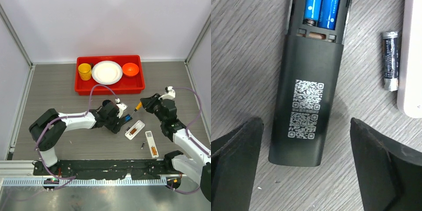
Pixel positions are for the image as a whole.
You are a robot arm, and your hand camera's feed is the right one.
how big is the dark grey battery seen at (390, 67) lengthwise
=> The object referred to as the dark grey battery seen at (390, 67) is roughly 4.2 cm long.
Give me the width of the dark grey battery seen at (390, 67), please.
=> The width across the dark grey battery seen at (390, 67) works out to 1.1 cm.
Estimate the distance that separates the dark grey battery seen at (390, 67) and the black remote seen at (304, 111).
=> Straight-line distance, the dark grey battery seen at (390, 67) to the black remote seen at (304, 111): 6.8 cm.
